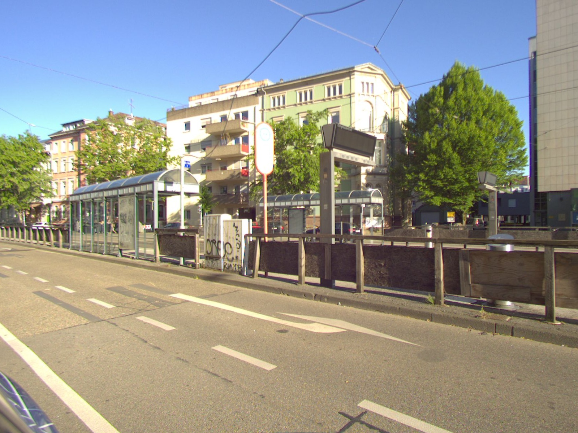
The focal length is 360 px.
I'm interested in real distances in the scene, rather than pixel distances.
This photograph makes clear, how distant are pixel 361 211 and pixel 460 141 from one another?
43.3 feet

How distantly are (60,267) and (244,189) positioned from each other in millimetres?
30461

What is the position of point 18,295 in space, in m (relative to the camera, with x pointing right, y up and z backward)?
(-5.39, -1.54, -7.43)

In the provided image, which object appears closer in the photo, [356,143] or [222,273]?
[356,143]

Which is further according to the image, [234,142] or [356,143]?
[234,142]

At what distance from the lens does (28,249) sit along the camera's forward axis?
783 inches

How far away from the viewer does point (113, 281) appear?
8.98 meters

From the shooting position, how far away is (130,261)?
1227 centimetres

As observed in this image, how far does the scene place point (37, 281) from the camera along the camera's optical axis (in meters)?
9.21

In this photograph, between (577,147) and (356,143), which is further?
(577,147)

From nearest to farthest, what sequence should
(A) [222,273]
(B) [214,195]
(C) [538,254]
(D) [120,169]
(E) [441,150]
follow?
(C) [538,254] < (A) [222,273] < (E) [441,150] < (D) [120,169] < (B) [214,195]

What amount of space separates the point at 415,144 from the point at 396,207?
9.07 m

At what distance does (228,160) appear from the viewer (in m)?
43.2

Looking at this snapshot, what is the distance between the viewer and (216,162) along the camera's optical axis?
44079mm

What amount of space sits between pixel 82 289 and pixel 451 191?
2962cm

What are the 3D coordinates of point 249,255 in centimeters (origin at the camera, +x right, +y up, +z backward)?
(-94, -91, -877)

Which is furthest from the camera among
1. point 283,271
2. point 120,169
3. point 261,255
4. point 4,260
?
point 120,169

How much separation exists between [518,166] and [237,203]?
28.6 metres

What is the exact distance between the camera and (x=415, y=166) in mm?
32229

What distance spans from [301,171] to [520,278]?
2593cm

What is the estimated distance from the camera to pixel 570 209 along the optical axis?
31.4 metres

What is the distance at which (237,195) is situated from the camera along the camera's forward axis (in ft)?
133

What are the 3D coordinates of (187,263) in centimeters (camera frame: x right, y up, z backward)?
(-319, -145, -1149)
